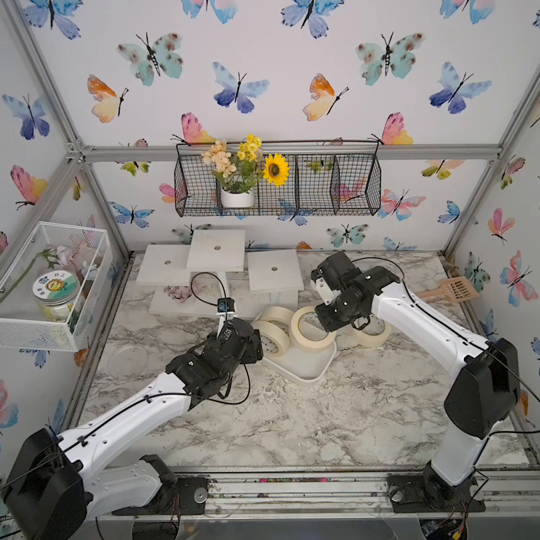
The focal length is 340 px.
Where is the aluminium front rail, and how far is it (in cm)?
(531, 493), 76.6 cm
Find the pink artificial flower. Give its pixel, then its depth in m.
(180, 292), 0.988 m
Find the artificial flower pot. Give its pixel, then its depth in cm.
(237, 182), 94.4 cm
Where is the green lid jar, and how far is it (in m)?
(55, 291), 0.656 m
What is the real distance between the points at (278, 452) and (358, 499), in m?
0.201
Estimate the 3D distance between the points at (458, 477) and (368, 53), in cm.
91.5
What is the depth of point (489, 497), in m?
0.757
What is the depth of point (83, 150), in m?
0.937
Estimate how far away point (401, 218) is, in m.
1.160
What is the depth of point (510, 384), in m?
0.487
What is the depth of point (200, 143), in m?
0.953
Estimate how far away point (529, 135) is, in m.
0.889
